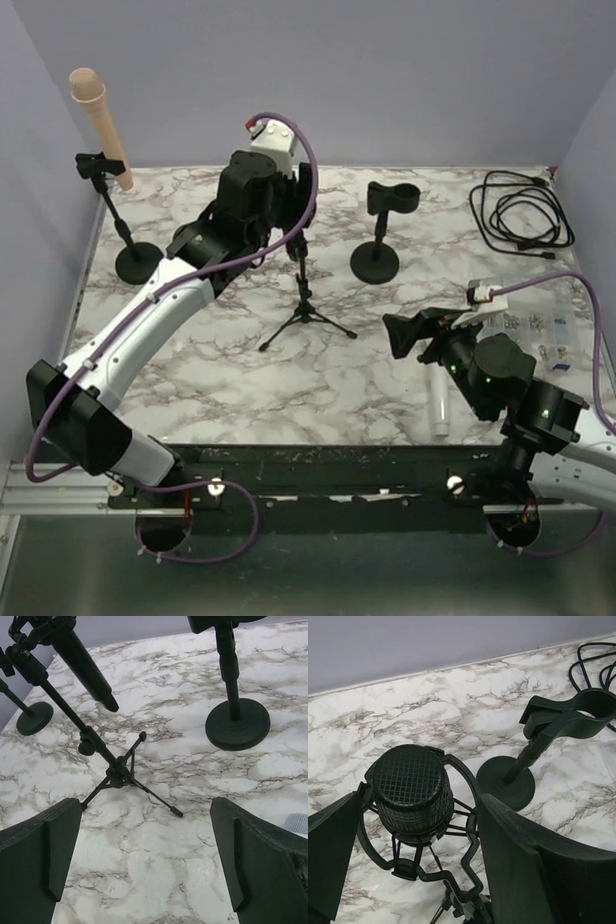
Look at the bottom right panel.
### How far is the black microphone at pixel x=414, y=795 from the end of the gripper fingers, in centimetres?
2.8 cm.

